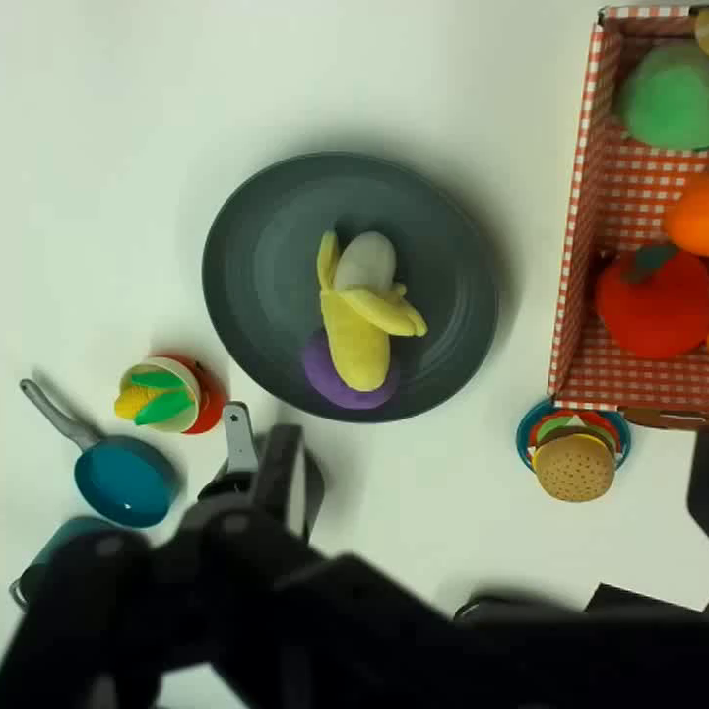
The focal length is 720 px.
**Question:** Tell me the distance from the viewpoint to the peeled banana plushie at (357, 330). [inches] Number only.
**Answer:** 22.1

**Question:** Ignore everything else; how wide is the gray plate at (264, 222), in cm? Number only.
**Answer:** 26.0

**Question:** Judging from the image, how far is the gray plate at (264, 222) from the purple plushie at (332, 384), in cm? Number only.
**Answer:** 15.0

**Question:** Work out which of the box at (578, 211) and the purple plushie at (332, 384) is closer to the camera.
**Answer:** box

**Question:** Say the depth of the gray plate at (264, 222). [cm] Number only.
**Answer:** 61.5

